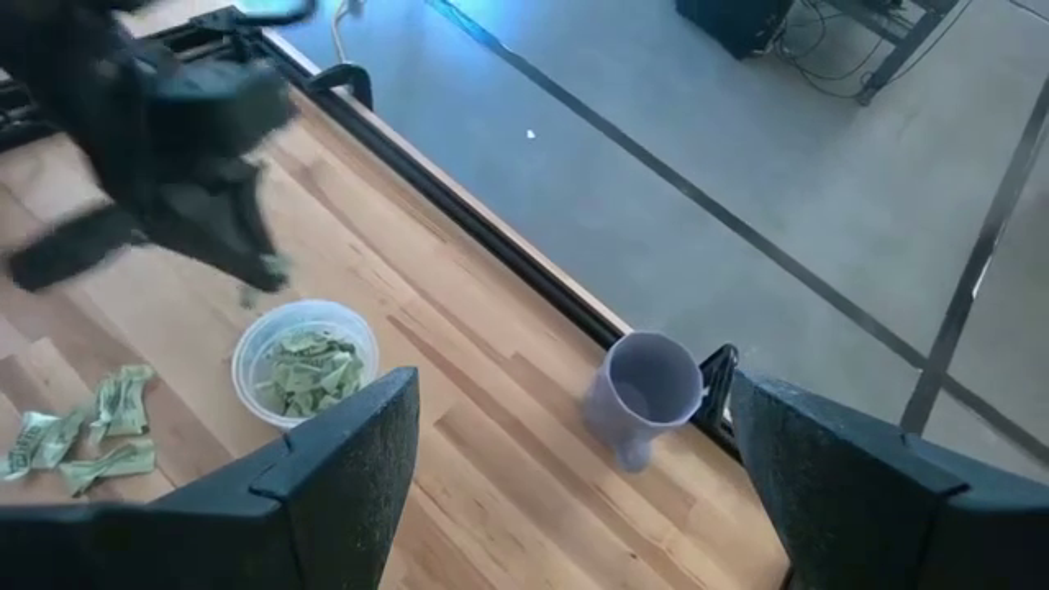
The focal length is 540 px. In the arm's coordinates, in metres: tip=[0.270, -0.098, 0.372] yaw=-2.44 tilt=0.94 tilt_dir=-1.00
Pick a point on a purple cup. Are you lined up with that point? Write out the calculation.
Purple cup: pixel (643, 400)
Going straight down, the gripper lands at: (463, 572)
Offset right in the picture ≈ 0.158 m
Offset up in the picture ≈ 0.148 m
Picture right, in the arm's axes = (cos(yaw), sin(yaw)) = (cos(-2.44), sin(-2.44)) = (-0.764, -0.645)
Picture up, in the arm's axes = (-sin(yaw), cos(yaw)) = (0.645, -0.764)
Move = offset right × picture right + offset up × picture up = 0.158 × (-0.764, -0.645) + 0.148 × (0.645, -0.764) = (-0.025, -0.215) m
Target = tip + move = (0.270, -0.098) + (-0.025, -0.215) = (0.245, -0.313) m
Length of the move = √((-0.025)² + (-0.215)²) = 0.216 m
Lined up (within 0.02 m)? 0.216 ≥ 0.02, so no
